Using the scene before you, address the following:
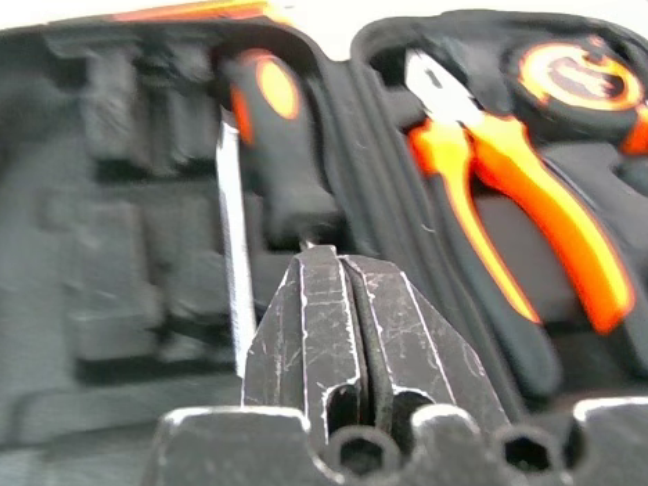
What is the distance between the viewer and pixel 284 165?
172 mm

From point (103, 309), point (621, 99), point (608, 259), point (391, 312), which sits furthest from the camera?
point (621, 99)

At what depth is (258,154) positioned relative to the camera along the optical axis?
0.177 meters

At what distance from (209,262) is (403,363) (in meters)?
0.093

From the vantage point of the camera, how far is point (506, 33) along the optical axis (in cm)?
23.9

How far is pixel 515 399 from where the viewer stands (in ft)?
0.431

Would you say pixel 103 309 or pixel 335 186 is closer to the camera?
pixel 103 309

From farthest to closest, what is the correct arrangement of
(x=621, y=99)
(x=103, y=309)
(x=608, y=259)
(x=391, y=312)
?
1. (x=621, y=99)
2. (x=608, y=259)
3. (x=103, y=309)
4. (x=391, y=312)

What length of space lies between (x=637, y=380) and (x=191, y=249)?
125 mm

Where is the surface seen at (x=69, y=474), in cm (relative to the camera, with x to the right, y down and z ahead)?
(-5.3, 4.8, 11.2)

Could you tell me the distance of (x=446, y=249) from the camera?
15.8 cm

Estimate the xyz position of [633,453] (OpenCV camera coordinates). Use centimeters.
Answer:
(2.6, 1.8, 4.7)

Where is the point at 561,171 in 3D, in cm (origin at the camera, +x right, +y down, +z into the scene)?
(8.0, -2.4, 19.0)

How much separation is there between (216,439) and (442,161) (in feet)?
0.489

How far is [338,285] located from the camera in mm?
77

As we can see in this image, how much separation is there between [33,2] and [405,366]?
274mm

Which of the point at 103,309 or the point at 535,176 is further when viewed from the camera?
the point at 535,176

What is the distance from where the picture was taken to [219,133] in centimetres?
19.2

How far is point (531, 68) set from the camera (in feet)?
0.736

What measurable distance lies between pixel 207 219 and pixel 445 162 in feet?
0.259

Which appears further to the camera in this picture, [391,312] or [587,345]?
[587,345]

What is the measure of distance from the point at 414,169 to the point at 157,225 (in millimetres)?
80

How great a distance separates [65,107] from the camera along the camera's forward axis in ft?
0.645
